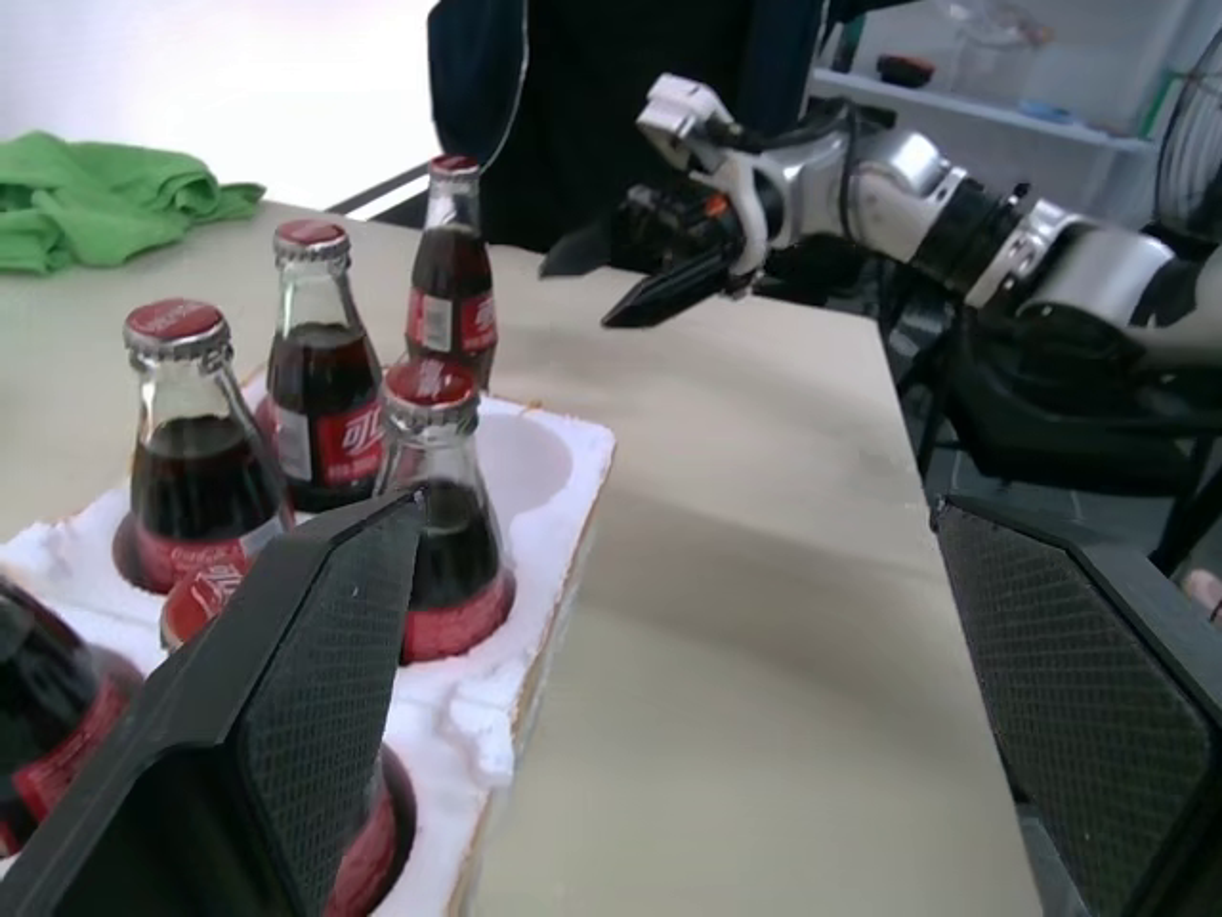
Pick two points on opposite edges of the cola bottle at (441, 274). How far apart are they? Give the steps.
True size ≈ 4.4 cm
Edges: (413, 274), (491, 274)
Size in the image = 491 − 413 = 78 px
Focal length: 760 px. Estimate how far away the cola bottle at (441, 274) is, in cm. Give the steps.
Depth = focal length × true size ÷ size in the image = 760 × 4.4 ÷ 78 = 42.9 cm
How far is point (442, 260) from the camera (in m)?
0.421
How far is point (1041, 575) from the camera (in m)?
0.078
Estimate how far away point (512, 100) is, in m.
0.769
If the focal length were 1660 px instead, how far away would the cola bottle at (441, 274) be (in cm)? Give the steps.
Depth = focal length × true size ÷ size in the image = 1660 × 4.4 ÷ 78 = 93.6 cm
